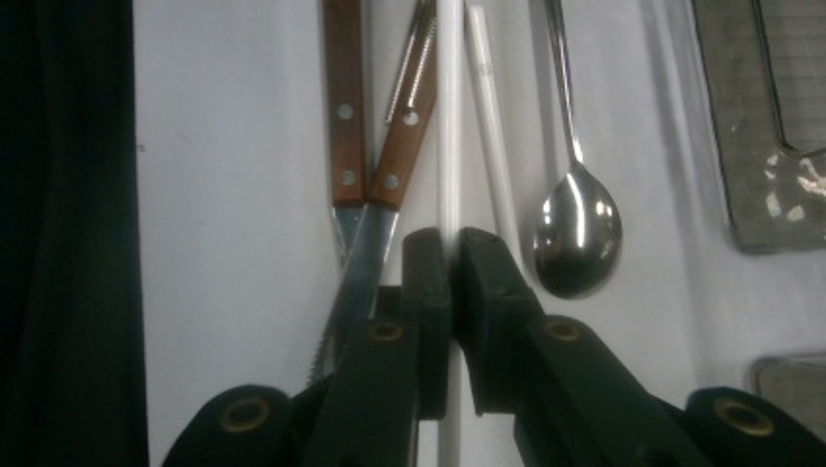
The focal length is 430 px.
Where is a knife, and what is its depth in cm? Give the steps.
Location: (417, 90)
Edge pixels: (370, 190), (402, 199)
Size in pixels = sqrt((402 - 370)**2 + (199 - 190)**2) = 33 px
True size ~ 1.3 cm
Distance = focal length * true size / size in pixels = 430 * 1.3 / 33 = 16.9 cm
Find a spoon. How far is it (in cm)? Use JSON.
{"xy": [577, 238], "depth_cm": 17.0}
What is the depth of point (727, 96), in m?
0.181
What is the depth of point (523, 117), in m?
0.185
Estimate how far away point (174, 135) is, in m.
0.169
